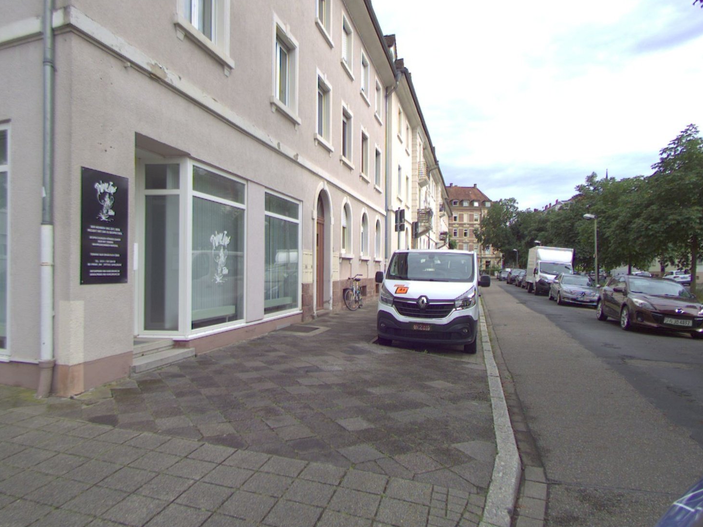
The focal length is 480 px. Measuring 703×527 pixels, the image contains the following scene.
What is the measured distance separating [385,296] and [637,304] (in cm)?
783

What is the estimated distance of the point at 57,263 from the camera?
16.1ft

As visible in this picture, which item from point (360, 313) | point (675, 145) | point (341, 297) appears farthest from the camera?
point (675, 145)

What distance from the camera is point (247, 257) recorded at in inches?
354

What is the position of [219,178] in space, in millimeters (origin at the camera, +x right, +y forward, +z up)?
(-2442, 8708, 1512)

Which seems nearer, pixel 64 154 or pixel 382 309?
pixel 64 154

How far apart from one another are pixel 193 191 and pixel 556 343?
25.4 ft

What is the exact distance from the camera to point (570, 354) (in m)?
8.94

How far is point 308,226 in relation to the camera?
40.5 feet

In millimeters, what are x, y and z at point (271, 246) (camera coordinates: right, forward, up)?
(-1863, 10994, 368)

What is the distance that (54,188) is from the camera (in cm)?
492

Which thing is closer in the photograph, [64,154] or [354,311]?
[64,154]

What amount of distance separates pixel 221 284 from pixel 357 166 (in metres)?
10.1

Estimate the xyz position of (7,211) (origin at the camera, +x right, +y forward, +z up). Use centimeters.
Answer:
(-399, 521, 58)

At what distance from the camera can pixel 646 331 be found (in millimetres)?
12920

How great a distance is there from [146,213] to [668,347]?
1016 centimetres

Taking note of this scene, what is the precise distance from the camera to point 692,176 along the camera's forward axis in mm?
22522

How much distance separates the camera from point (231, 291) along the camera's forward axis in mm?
9162

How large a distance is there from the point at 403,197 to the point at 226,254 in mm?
18953

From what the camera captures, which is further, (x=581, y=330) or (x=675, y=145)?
(x=675, y=145)

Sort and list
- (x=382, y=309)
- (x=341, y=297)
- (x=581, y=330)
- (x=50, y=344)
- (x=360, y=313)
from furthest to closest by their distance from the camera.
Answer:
(x=341, y=297) > (x=360, y=313) > (x=581, y=330) > (x=382, y=309) > (x=50, y=344)

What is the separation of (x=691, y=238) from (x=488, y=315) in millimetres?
15818

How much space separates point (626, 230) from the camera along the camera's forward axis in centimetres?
2568
